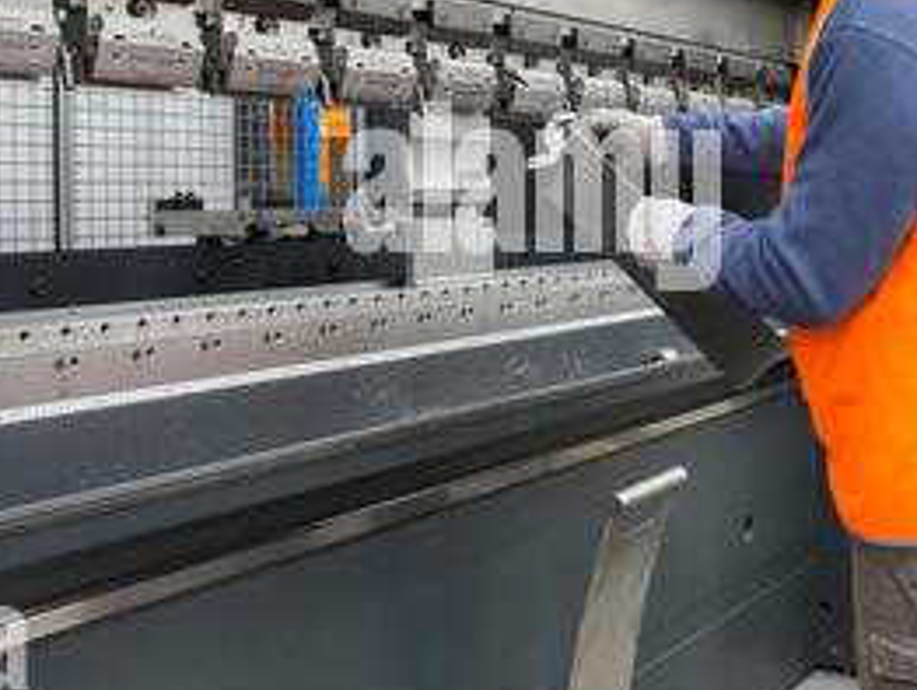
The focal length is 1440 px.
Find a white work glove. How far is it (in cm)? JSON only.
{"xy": [628, 134], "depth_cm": 177.3}
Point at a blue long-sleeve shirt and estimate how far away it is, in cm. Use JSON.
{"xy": [848, 152], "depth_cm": 130.5}
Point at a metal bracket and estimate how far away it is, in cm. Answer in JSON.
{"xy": [617, 604], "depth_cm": 169.5}
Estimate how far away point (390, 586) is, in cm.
168.7
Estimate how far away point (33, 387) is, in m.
1.419
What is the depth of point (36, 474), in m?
1.396
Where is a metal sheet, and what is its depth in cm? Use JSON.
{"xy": [680, 306], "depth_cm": 164.0}
